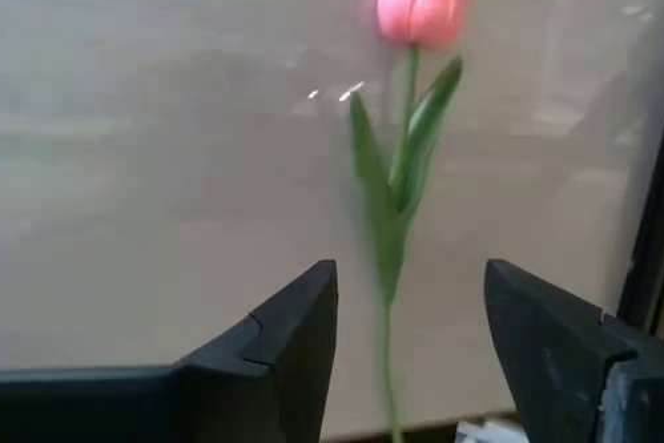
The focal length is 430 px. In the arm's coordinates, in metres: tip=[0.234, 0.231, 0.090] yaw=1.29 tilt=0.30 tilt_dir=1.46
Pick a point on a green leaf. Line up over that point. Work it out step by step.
Green leaf: pixel (381, 212)
Spot straight below the gripper: (343, 184)
Error right in the image ≈ 0.015 m
Error up in the image ≈ -0.013 m
Image right, in the arm's axes = (cos(yaw), sin(yaw)) = (cos(1.29), sin(1.29)) = (0.277, 0.961)
Image up, in the arm's axes = (-sin(yaw), cos(yaw)) = (-0.961, 0.277)
Move = error right × image right + error up × image up = 0.015 × (0.277, 0.961) + (-0.013) × (-0.961, 0.277) = (0.017, 0.011) m
New position = tip + move = (0.234, 0.231) + (0.017, 0.011) = (0.251, 0.242) m
Distance to move = √(0.017² + 0.011²) = 0.02025 m
Lined up before the move (within 0.02 m)? 0.02025 ≥ 0.02, so no
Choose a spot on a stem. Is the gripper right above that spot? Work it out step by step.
Stem: pixel (387, 303)
Spot straight below the gripper: (343, 184)
Error right in the image ≈ 0.020 m
Error up in the image ≈ -0.063 m
Image right, in the arm's axes = (cos(yaw), sin(yaw)) = (cos(1.29), sin(1.29)) = (0.277, 0.961)
Image up, in the arm's axes = (-sin(yaw), cos(yaw)) = (-0.961, 0.277)
Move = error right × image right + error up × image up = 0.020 × (0.277, 0.961) + (-0.063) × (-0.961, 0.277) = (0.066, 0.002) m
New position = tip + move = (0.234, 0.231) + (0.066, 0.002) = (0.300, 0.233) m
Distance to move = √(0.066² + 0.002²) = 0.066 m
Lined up (within 0.02 m)? 0.066 ≥ 0.02, so no
